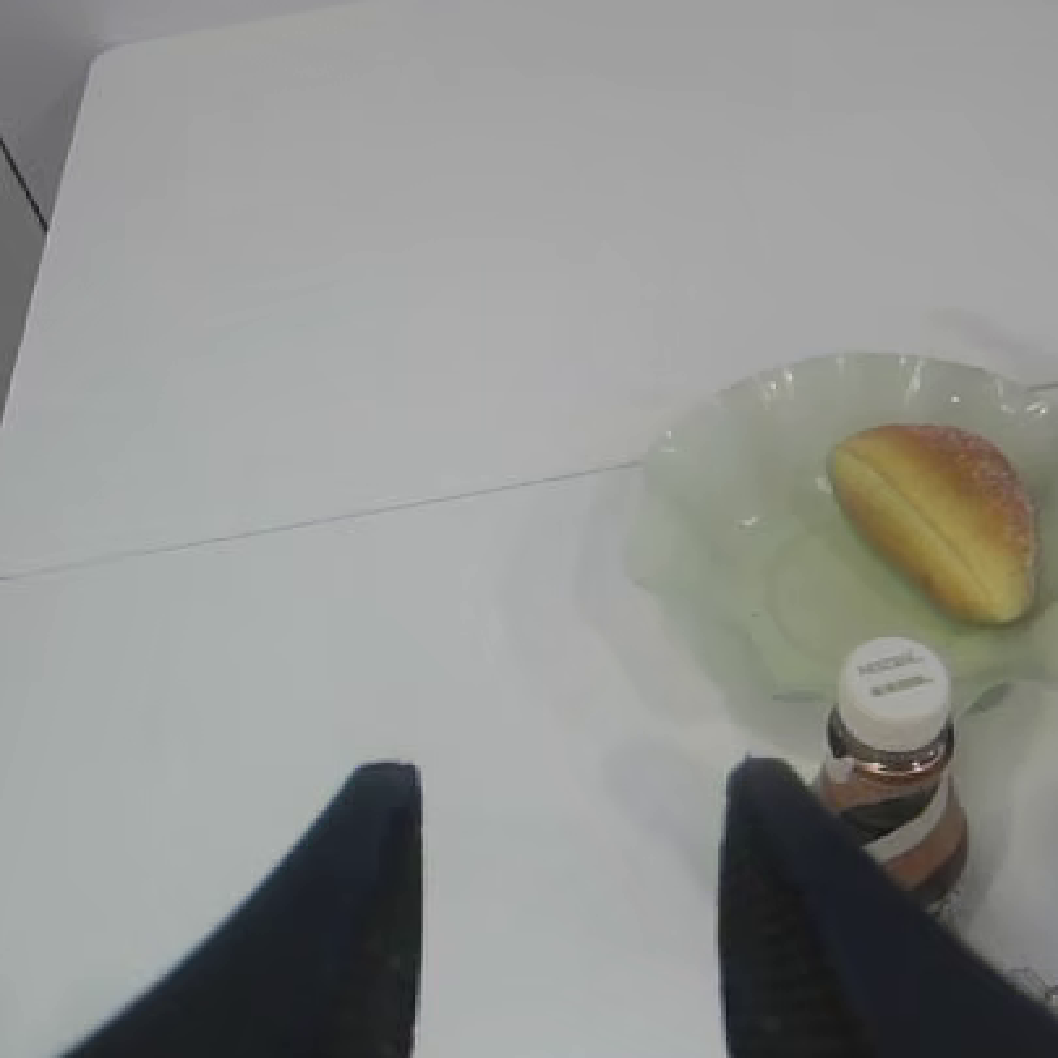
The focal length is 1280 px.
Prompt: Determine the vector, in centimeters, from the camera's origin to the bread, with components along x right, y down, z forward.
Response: (16.9, -0.7, 55.8)

